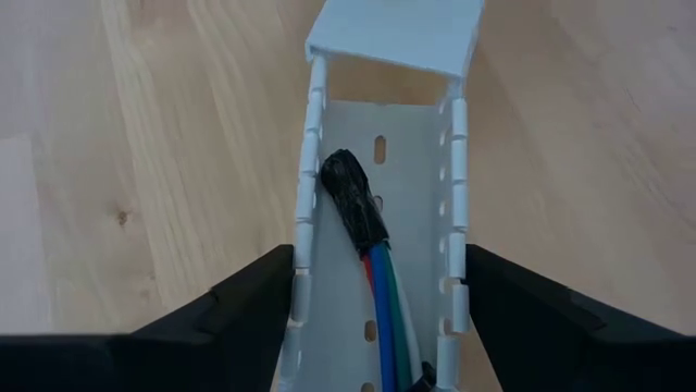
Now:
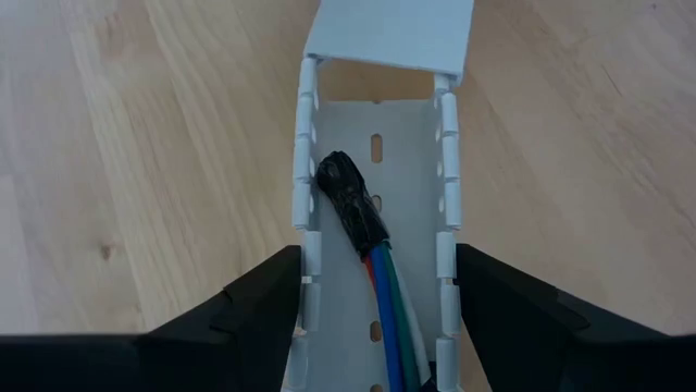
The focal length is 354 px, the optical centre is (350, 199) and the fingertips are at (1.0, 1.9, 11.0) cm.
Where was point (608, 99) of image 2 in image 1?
[626, 112]
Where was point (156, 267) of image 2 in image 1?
[173, 236]
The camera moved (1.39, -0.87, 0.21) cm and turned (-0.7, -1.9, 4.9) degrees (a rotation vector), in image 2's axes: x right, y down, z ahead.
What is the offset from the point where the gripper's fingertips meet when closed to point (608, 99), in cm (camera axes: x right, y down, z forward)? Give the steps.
In image 1: (626, 112)
Lens distortion: small
Corrected for the turn = (626, 112) rotated by (0.7, 1.9, -4.9) degrees = (637, 80)
Parallax in x = 637 - 608 = 29 px
Pixels from centre = 637 - 350 = 287 px
Depth = (focal length * move right - pixels from centre * move ahead) / parallax = (354 * 1.39 - 287 * 0.21) / 29 = (492.06 - 60.27) / 29 = 431.79 / 29 = 14.9 cm
Right of the camera: about 11.0 cm
Down from the camera: about -4.3 cm
From the fingertips = (right, down, depth) - fingertips = (11.0, -4.3, 14.9) - (1.0, 1.9, 11.0) = (10.0, -6.2, 3.9) cm
Is that point where the fingertips would close? no
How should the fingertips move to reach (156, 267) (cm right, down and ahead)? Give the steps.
In image 1: (173, 236)
Lens distortion: small
Corrected for the turn = (173, 236) rotated by (0.7, 1.9, -4.9) degrees = (191, 245)
Parallax in x = 191 - 156 = 35 px
Pixels from centre = 191 - 350 = -159 px
Depth = (focal length * move right - pixels from centre * move ahead) / parallax = (354 * 1.39 - (-159) * 0.21) / 35 = (492.06 - (-33.39)) / 35 = 525.45 / 35 = 15.0 cm
Right of the camera: about -8.4 cm
Down from the camera: about 2.9 cm
From the fingertips = (right, down, depth) - fingertips = (-8.4, 2.9, 15.0) - (1.0, 1.9, 11.0) = (-9.4, 1.0, 4.0) cm
Is that point where the fingertips would close? no
